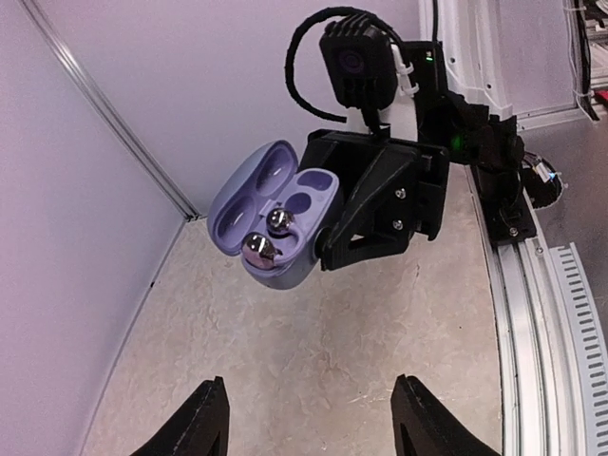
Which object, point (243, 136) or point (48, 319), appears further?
point (243, 136)

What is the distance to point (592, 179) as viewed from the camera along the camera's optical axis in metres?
0.381

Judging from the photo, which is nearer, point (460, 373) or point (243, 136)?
point (460, 373)

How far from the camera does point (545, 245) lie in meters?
0.365

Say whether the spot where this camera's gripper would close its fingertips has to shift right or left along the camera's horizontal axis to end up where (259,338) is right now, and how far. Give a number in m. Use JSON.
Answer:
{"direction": "left", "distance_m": 0.071}

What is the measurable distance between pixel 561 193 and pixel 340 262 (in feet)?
1.438

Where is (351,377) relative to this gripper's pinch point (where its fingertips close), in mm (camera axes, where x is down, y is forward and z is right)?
(132, 289, 55)

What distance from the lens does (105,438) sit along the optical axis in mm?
468

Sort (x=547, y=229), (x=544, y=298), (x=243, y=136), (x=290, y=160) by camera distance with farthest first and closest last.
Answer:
(x=243, y=136)
(x=547, y=229)
(x=544, y=298)
(x=290, y=160)

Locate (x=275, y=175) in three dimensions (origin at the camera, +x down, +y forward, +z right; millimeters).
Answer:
(-27, 168, -15)

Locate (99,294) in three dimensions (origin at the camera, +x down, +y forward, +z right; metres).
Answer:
(0.149, 0.650, -0.464)

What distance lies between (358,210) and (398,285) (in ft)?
1.020

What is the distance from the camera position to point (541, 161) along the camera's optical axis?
0.441 metres

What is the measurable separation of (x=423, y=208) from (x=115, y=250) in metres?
0.736

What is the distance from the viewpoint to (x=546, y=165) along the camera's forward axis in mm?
439

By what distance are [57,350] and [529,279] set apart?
827 millimetres

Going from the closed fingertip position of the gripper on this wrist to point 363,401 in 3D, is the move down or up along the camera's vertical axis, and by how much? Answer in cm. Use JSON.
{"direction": "down", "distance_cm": 15.2}

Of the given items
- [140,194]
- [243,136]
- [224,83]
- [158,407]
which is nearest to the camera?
[158,407]

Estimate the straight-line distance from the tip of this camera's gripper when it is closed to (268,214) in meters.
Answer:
0.081

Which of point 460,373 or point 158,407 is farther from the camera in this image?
point 158,407

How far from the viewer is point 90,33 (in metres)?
0.577

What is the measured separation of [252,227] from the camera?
15.7cm

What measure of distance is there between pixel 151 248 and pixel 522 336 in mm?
820

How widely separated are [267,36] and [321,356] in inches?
21.92

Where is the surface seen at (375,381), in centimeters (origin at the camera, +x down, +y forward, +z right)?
(18.2, 36.6, 8.4)

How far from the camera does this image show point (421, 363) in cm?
35.6

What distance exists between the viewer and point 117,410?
1.664 ft
